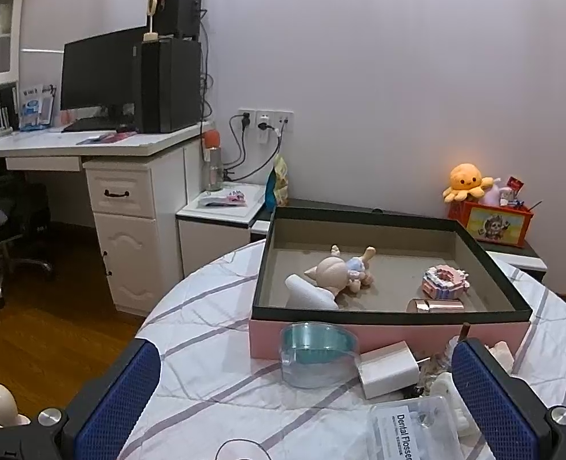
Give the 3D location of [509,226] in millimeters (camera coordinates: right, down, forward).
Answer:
(906, -20, 1207)

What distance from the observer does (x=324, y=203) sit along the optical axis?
5.087 ft

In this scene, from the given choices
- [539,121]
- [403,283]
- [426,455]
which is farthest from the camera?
[539,121]

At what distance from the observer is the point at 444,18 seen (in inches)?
44.83

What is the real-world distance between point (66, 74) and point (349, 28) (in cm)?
136.4

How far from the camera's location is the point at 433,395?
0.23 meters

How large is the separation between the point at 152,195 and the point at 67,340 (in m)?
0.71

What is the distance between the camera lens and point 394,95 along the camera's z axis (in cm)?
132.2

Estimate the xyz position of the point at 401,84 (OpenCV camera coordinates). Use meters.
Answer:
(0.475, -0.597, 1.299)

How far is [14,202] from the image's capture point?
1361mm

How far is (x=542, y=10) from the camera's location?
98.7 centimetres

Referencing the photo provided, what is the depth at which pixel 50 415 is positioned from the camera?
62 mm

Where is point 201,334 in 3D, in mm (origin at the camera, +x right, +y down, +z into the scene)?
(-81, 102, 329)

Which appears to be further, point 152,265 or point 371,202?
point 371,202

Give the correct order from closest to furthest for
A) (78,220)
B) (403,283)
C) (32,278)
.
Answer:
(403,283) < (32,278) < (78,220)

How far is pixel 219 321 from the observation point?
35.0 centimetres

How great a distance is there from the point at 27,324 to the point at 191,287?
137.3cm

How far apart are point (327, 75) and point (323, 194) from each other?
523 mm

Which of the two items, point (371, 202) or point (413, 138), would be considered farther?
point (371, 202)

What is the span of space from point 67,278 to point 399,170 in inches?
67.22

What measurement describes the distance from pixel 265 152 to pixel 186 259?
57.2 cm

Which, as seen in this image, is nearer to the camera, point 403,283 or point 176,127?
point 403,283

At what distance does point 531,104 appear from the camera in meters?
1.18
